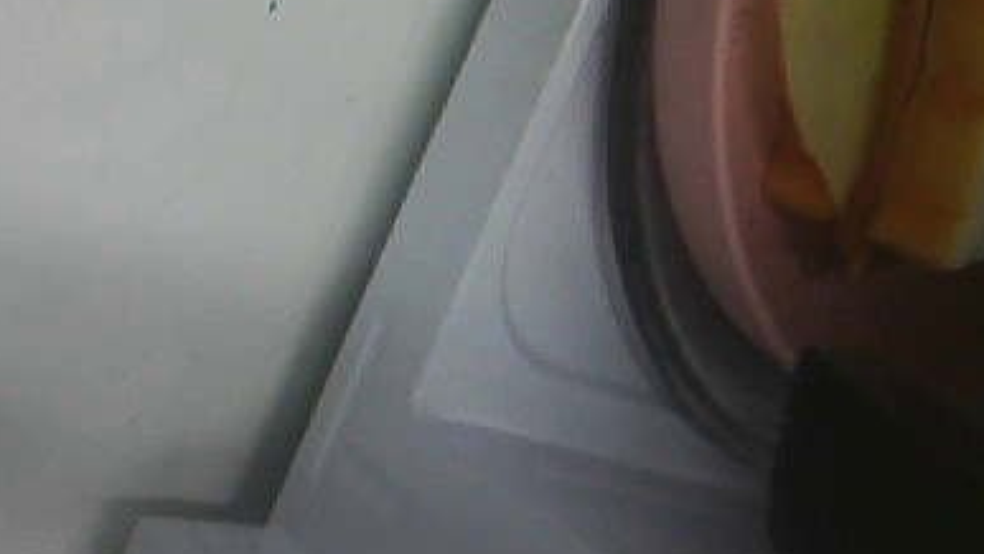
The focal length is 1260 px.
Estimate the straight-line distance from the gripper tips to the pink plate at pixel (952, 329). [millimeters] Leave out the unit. 265
